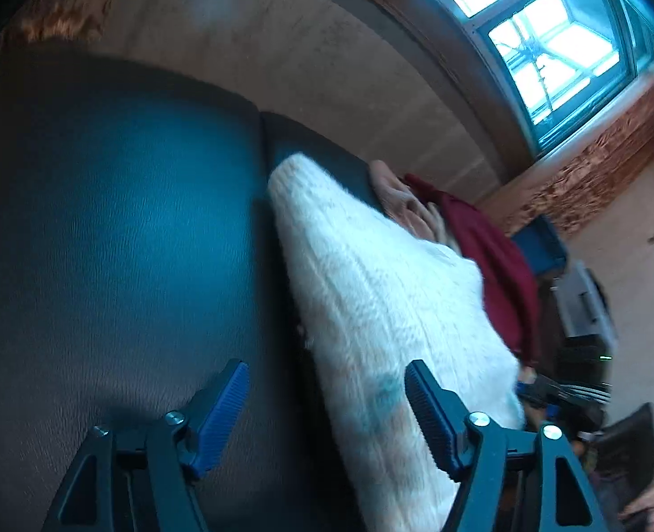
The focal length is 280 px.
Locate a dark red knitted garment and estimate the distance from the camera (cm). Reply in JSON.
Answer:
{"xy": [497, 262], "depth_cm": 47.4}

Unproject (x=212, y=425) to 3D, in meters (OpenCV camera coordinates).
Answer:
(-0.038, 0.052, 0.075)

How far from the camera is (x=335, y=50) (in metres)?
0.465

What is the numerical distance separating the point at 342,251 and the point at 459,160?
0.823 m

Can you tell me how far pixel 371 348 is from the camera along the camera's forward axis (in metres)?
0.155

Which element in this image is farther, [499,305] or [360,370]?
[499,305]

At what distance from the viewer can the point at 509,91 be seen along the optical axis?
586mm

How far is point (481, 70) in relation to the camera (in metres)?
0.525

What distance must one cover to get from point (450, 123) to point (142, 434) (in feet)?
2.899

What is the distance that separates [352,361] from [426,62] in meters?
0.703

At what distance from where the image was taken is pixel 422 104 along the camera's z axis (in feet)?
2.015

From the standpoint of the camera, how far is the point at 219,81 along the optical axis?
18.22 inches

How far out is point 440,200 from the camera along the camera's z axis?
1.717 feet

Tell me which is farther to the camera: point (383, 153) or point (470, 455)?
point (383, 153)

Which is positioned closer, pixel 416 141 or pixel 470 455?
pixel 470 455

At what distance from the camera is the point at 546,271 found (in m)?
0.863

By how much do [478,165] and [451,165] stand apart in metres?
0.128

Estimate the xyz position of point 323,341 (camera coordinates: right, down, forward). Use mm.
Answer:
(-2, 47, 166)
